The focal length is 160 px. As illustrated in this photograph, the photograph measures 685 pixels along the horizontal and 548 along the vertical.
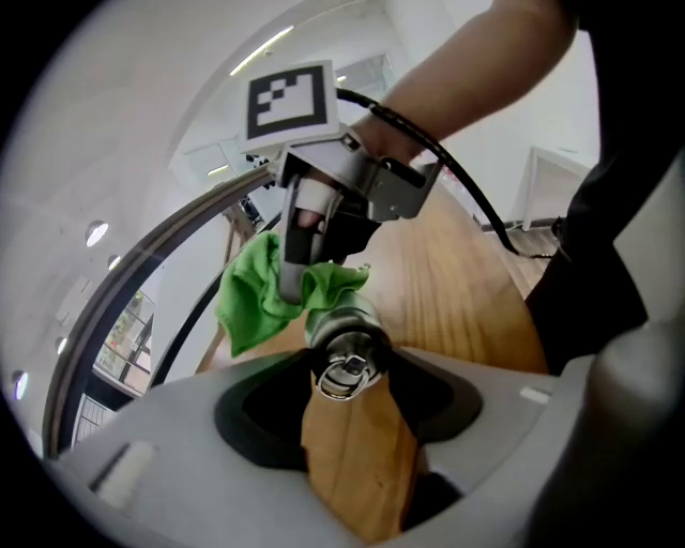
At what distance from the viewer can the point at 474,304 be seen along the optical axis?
0.547 feet

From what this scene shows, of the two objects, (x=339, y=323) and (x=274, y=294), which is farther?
(x=274, y=294)

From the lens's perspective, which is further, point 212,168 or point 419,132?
point 212,168

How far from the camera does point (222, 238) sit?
1683mm

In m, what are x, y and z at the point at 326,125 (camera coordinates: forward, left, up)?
(0.072, 0.011, 0.083)

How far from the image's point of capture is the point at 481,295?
16.9 centimetres

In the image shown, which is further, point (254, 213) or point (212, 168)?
point (254, 213)

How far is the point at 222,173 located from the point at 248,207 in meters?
1.15

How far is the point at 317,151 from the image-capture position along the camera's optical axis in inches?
3.13

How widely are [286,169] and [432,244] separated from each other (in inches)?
10.61

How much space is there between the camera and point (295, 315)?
13.7 centimetres

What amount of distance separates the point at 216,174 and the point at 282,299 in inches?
162.56

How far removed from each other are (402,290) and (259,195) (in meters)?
4.15

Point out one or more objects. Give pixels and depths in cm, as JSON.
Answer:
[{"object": "cloth", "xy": [257, 295], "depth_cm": 12.8}, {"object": "dark drink can", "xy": [346, 340], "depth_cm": 8.5}]

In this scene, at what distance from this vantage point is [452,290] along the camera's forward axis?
0.635 ft

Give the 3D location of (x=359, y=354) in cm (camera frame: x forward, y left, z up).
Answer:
(8.3, -0.7, -4.6)

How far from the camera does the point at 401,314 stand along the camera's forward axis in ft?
0.66

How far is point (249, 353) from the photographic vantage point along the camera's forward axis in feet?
0.81
